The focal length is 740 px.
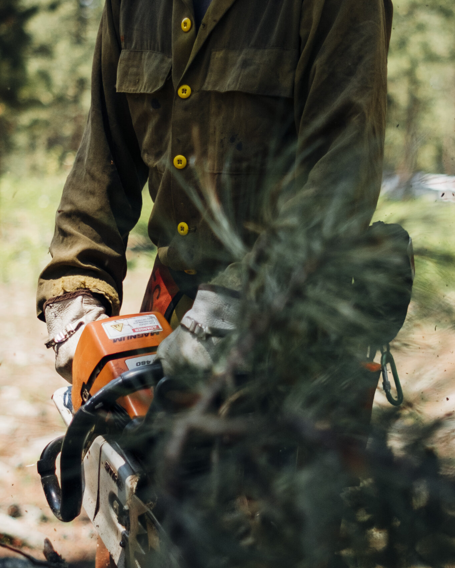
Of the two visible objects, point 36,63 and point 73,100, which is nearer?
point 36,63

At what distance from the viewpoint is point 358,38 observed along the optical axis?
155cm

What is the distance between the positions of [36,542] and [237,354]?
270cm

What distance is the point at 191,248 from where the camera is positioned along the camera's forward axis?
1319 millimetres

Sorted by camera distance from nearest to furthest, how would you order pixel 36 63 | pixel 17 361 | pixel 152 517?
1. pixel 152 517
2. pixel 17 361
3. pixel 36 63

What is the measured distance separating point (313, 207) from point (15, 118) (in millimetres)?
13331

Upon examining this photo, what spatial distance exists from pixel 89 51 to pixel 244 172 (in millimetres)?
32615

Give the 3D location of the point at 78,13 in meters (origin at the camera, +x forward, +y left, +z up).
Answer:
(33.78, 6.99, 12.71)

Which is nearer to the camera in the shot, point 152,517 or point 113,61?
point 152,517

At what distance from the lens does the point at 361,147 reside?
3.91ft

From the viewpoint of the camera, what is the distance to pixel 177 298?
6.36 ft

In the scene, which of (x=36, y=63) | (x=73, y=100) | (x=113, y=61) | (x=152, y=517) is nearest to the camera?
(x=152, y=517)

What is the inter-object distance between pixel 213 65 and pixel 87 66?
3277cm

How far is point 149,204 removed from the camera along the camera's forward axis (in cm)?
238

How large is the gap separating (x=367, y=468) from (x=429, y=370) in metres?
0.22

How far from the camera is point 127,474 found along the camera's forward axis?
1.38 meters

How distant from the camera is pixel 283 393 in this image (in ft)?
3.02

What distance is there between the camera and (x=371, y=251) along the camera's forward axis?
831 millimetres

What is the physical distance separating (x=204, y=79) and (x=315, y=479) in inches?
49.7

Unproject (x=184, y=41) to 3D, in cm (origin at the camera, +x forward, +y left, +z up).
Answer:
(183, 11, 61)

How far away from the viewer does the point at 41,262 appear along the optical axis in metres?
9.95

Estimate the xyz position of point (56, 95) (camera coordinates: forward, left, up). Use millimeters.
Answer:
(25705, 6035, 6666)

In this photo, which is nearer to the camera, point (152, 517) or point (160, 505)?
point (160, 505)
